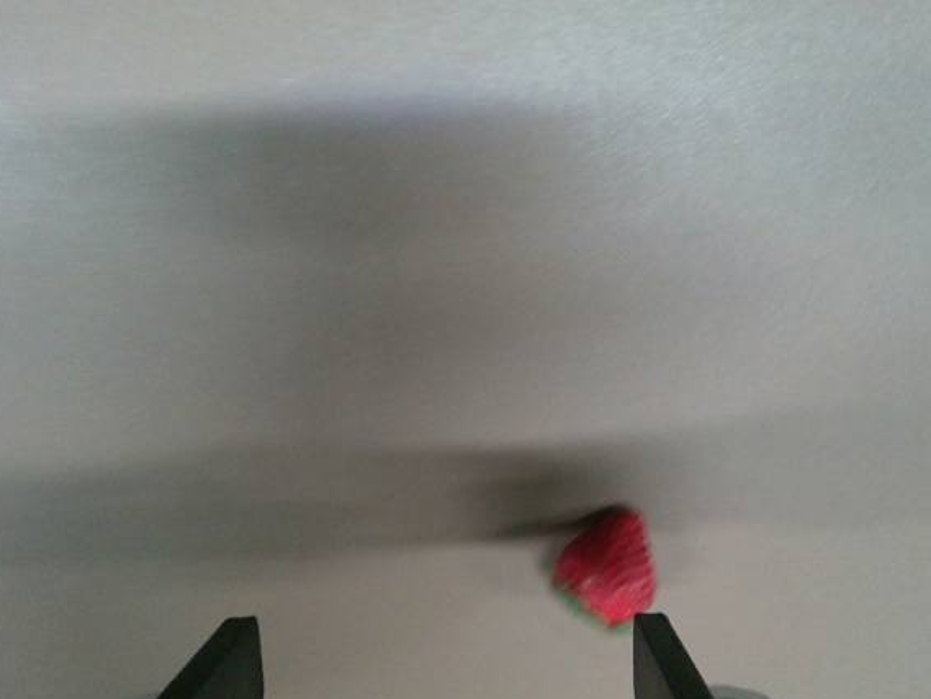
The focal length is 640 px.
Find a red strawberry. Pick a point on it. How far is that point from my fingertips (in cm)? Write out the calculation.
Where the fingertips would meet: at (448, 626), depth ~ 16.4 cm
Red strawberry: at (604, 568), depth ~ 19.3 cm
Forward = object depth - fingertip depth = 19.3 - 16.4 = 2.9 cm
Right of the fingertips ~ 4.6 cm
Down from the fingertips ~ -0.7 cm
Total distance = sqrt(forward**2 + right**2 + down**2) = sqrt(2.9**2 + 4.6**2 + (-0.7)**2) = 5.5 cm
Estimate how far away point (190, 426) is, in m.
0.196
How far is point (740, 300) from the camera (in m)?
0.179
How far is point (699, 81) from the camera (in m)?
0.157
